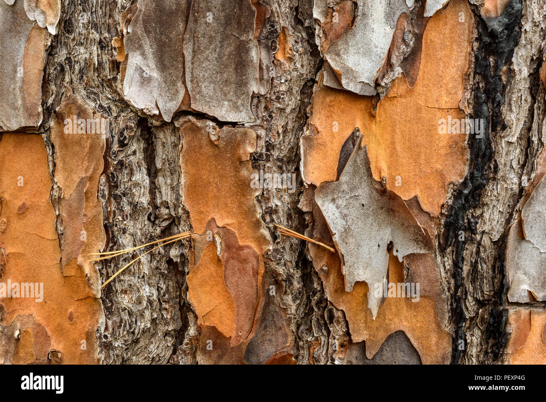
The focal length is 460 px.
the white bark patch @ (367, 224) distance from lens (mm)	331
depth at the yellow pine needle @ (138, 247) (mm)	340
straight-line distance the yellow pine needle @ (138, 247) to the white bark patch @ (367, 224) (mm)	169
